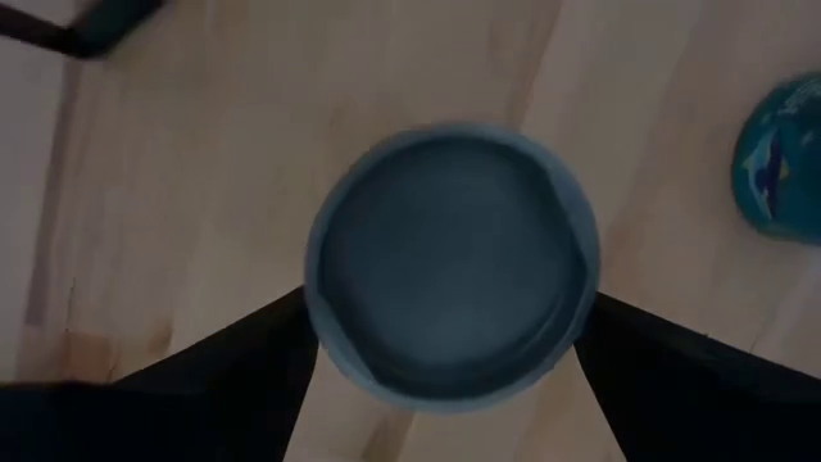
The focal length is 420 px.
Lining up with the teal can at (776, 162) — what's the left/right and up/down move for the gripper? Answer in centimeters. Number only. Positive means left and up.
Answer: -11.0, 3.1
Could you estimate how far the teal can at (776, 162) is from the camera? Answer in centimeters. Number only.
Answer: 13.6
